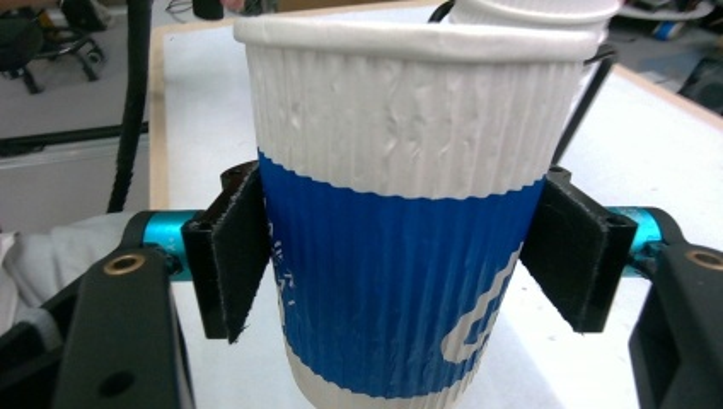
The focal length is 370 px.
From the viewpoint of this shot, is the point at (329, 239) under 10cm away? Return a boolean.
True
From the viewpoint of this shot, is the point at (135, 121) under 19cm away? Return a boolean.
False
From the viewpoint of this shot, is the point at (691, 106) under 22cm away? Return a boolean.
False
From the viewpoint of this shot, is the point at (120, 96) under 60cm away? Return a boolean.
False
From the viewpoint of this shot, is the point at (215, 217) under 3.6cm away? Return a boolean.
False
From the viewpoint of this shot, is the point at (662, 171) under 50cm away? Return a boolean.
True
